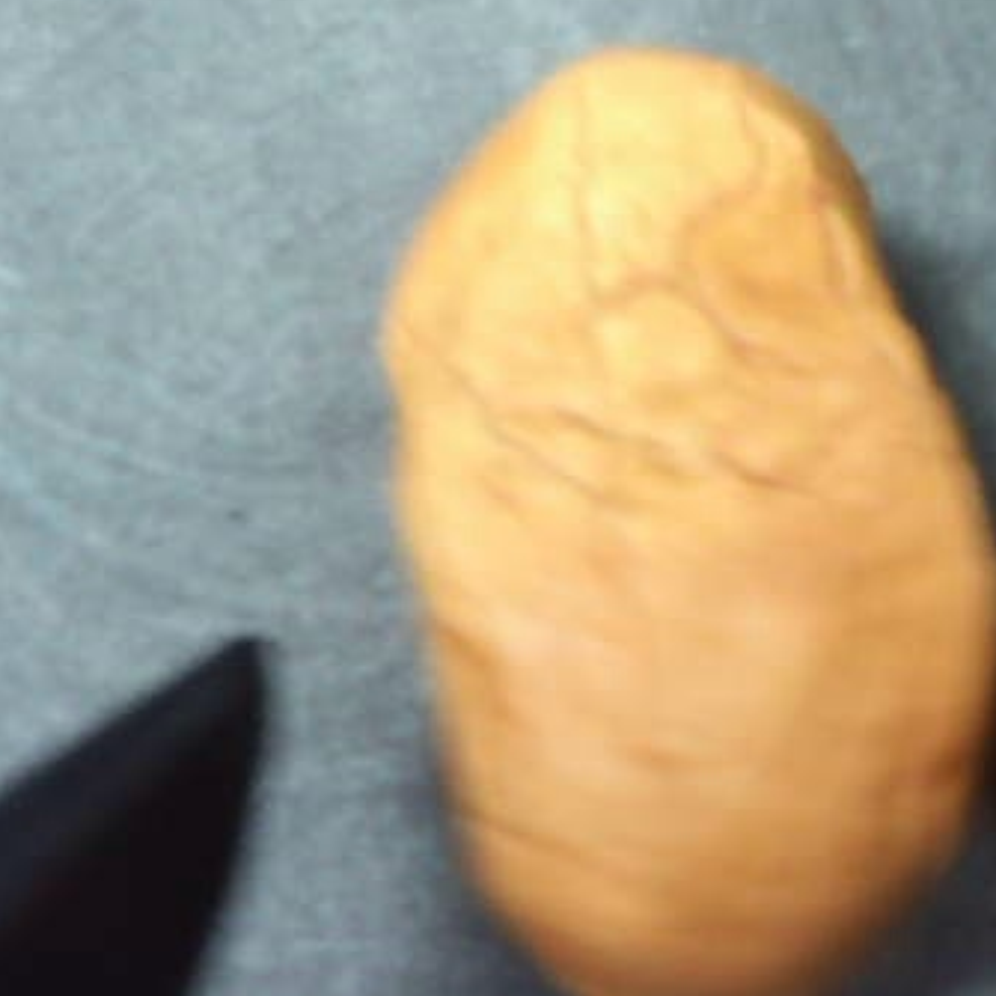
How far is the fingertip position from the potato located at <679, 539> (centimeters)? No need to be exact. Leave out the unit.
2
